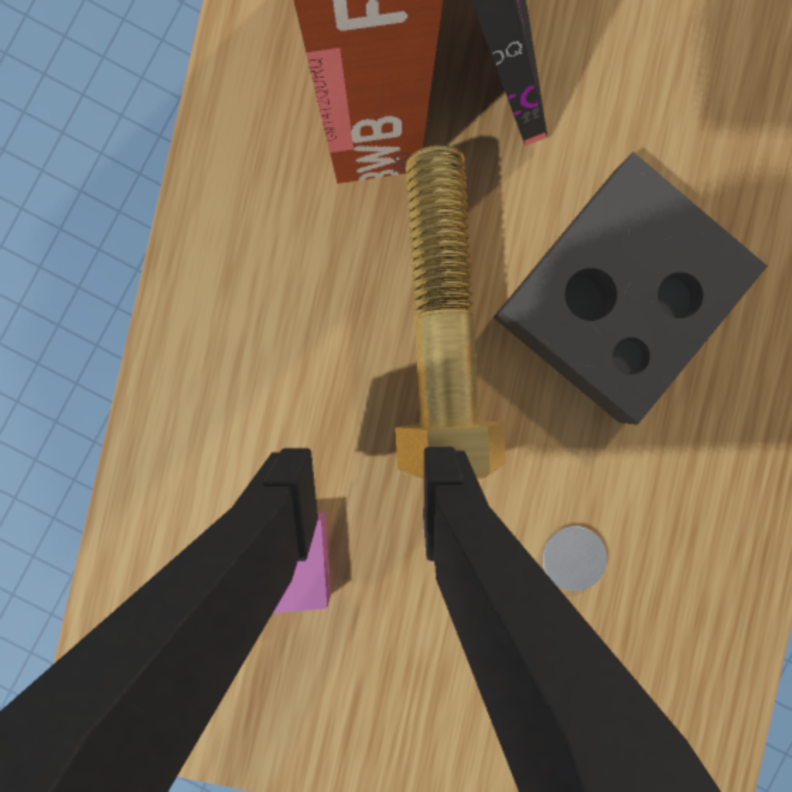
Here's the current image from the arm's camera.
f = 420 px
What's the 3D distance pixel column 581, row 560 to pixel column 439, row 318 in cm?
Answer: 10.3 centimetres
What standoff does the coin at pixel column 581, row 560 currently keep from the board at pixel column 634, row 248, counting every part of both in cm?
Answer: 4.1 centimetres
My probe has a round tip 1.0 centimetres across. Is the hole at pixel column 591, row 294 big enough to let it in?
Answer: yes
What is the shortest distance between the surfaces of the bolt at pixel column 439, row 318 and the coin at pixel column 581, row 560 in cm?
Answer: 3.8 centimetres
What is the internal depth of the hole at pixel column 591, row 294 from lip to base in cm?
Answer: 1.1 centimetres
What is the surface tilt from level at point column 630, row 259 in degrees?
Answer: 0°
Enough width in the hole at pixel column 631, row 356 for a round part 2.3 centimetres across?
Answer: no
